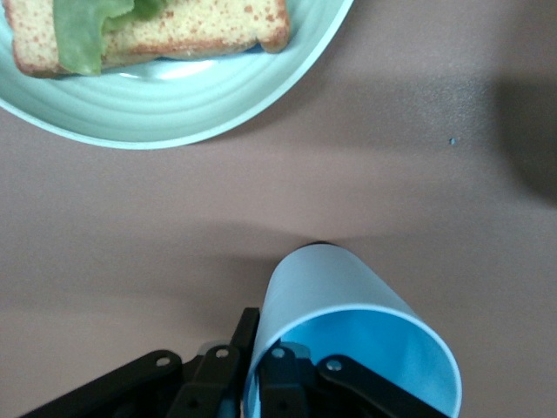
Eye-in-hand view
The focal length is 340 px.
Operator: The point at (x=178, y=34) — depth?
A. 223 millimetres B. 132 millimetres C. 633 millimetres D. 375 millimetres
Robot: B
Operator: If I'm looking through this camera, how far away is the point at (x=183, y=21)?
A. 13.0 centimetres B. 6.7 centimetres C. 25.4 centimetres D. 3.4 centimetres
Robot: A
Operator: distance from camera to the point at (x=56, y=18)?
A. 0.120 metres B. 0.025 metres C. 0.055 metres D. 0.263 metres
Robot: A
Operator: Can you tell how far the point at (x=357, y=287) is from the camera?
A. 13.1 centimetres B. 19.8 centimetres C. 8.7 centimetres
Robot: A
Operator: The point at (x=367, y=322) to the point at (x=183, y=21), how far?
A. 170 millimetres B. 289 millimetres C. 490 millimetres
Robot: A
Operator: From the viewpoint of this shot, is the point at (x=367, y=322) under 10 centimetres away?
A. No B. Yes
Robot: A
